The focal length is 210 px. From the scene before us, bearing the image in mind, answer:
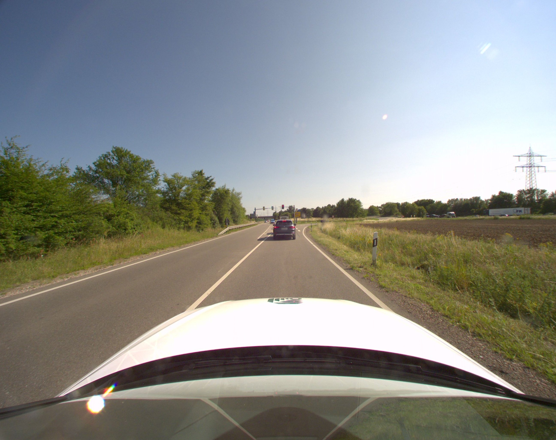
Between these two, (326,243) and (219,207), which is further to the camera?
(219,207)

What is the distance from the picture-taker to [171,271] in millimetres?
6346

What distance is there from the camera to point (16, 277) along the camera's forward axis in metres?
5.75

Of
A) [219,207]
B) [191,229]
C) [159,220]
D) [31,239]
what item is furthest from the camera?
[219,207]

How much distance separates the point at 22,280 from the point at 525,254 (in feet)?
44.5

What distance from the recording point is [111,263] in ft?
25.1

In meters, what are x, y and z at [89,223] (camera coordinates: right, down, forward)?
(-9.04, 0.24, 9.80)

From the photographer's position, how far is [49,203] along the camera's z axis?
828cm

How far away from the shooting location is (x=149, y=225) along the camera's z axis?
15.8m

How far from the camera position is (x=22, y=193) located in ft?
22.2

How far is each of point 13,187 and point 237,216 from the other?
1651 inches

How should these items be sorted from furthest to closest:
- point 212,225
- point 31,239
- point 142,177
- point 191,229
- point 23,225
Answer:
point 212,225, point 191,229, point 142,177, point 31,239, point 23,225

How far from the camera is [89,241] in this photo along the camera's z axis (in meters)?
9.78

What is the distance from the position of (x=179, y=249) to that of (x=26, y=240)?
5.43 m

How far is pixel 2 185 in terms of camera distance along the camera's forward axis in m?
6.98

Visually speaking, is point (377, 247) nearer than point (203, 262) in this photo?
No

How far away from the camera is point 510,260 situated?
530cm

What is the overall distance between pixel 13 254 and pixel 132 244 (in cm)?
376

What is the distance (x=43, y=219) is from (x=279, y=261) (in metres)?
8.94

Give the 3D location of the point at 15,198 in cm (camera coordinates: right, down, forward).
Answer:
(-951, -70, 742)

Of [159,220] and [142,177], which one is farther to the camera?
[142,177]

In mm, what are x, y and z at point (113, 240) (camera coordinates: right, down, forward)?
(-7799, 974, 9642)

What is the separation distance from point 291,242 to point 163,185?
16490mm
